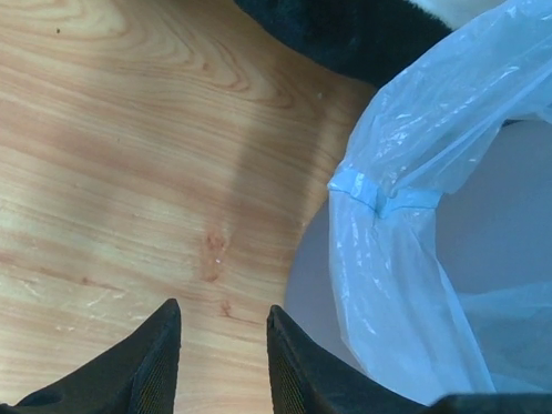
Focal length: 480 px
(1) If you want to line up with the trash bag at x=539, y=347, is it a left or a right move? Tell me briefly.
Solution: Right!
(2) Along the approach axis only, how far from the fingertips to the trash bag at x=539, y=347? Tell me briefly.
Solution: Approx. 1.6 centimeters.
